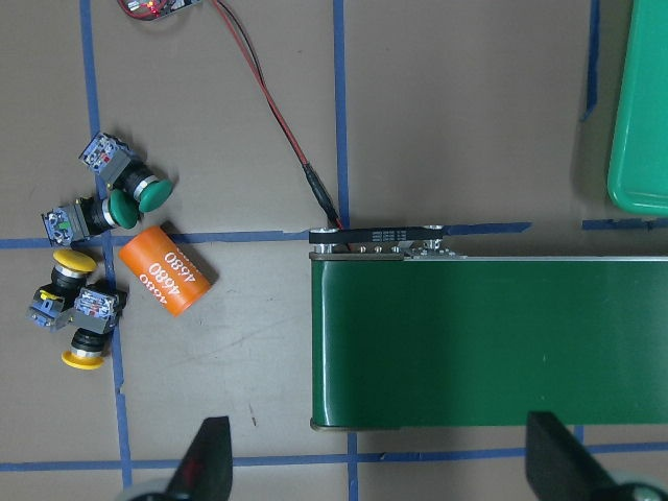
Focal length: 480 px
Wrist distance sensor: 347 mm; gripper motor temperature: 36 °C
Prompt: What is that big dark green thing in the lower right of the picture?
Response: It looks like a small conveyor belt with a dark green surface.

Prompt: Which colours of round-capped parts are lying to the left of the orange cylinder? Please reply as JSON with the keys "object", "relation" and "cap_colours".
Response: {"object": "round-capped parts", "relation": "left of the orange cylinder", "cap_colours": ["green", "yellow"]}

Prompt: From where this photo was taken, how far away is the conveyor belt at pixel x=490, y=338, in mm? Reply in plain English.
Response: The range from the camera to the conveyor belt at pixel x=490, y=338 is 425 mm.

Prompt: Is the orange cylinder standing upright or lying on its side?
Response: The orange cylinder is lying on its side.

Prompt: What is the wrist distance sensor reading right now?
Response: The wrist distance sensor reads 347 mm.

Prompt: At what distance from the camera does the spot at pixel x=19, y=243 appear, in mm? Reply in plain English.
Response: From the viewpoint of this photo, the spot at pixel x=19, y=243 is 496 mm away.

